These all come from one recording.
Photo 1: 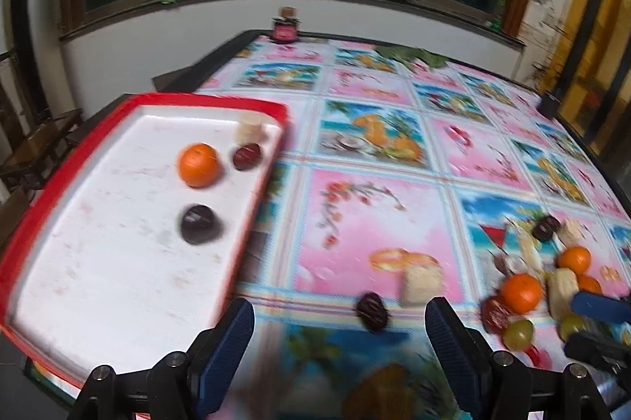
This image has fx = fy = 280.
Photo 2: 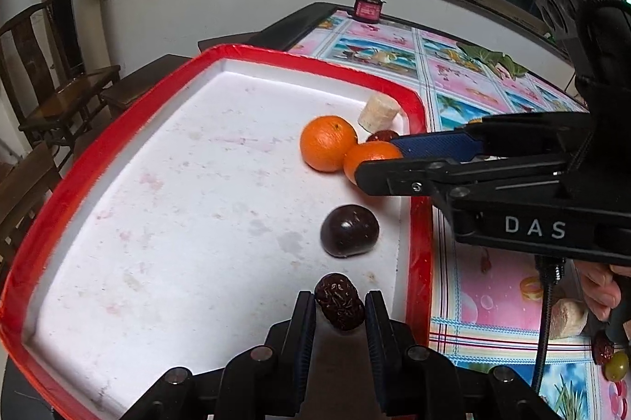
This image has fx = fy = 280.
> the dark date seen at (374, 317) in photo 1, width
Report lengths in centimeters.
1.7 cm.
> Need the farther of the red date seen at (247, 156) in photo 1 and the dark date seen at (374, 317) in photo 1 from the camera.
The red date.
